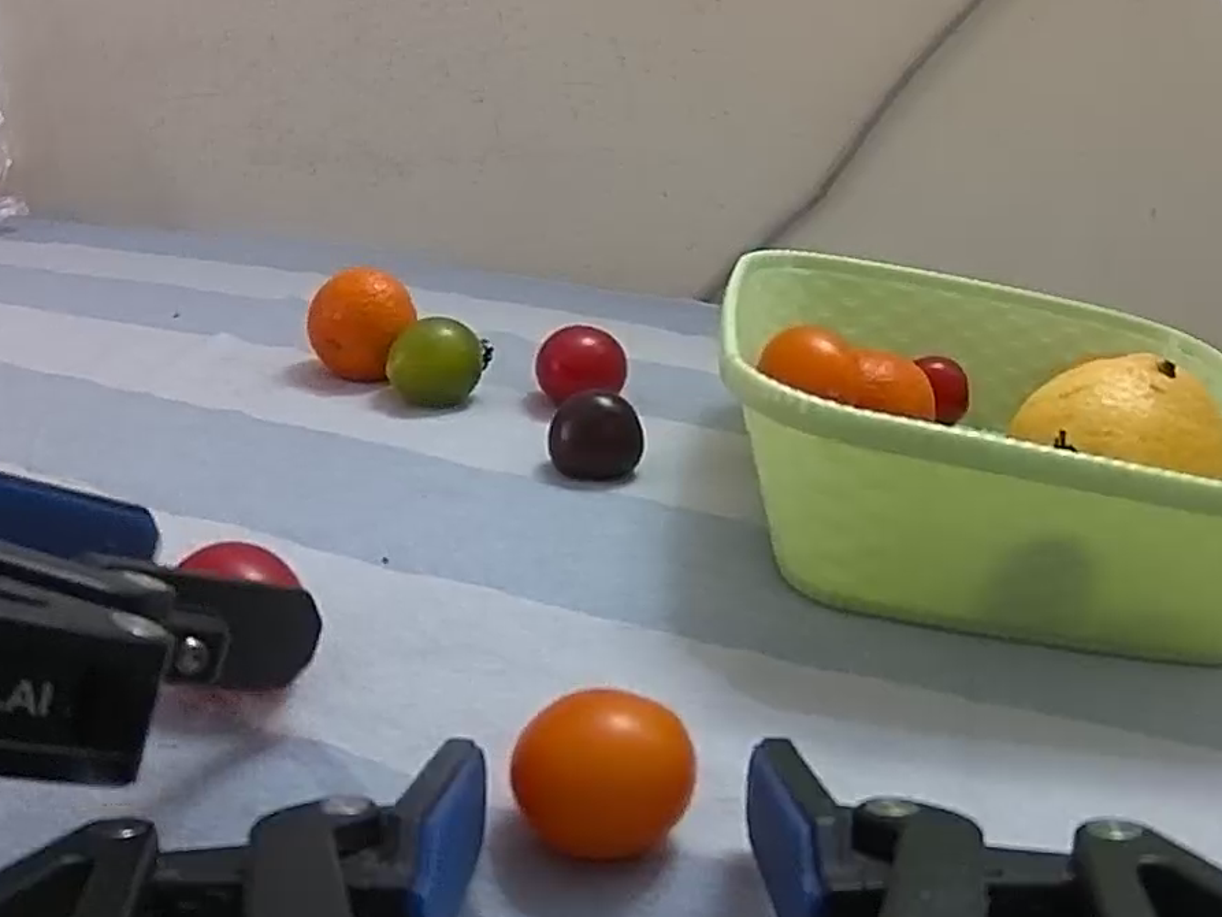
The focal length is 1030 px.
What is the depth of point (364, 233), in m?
0.525
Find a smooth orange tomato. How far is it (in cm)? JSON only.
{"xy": [604, 773], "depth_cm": 14.9}
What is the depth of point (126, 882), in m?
0.076
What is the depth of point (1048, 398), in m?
0.237
